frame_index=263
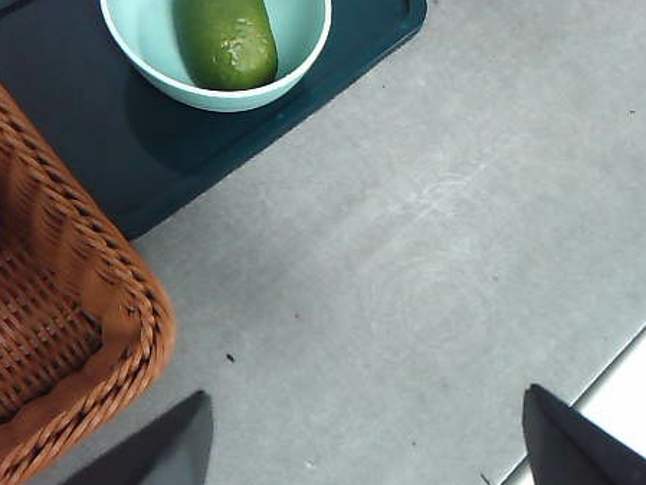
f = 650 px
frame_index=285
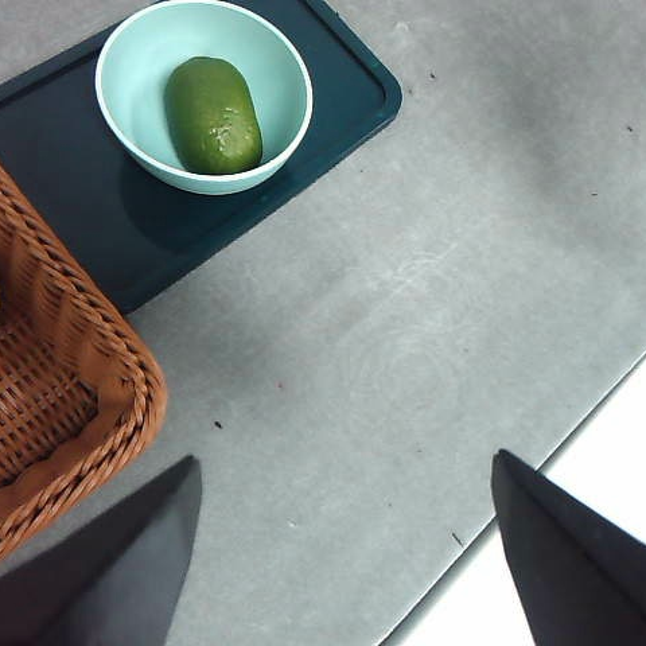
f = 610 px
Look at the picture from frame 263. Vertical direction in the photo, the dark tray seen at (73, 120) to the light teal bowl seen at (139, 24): up.
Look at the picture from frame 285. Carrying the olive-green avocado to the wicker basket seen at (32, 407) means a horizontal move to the left in the frame.
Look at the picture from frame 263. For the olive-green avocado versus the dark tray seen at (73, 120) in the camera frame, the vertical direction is up.
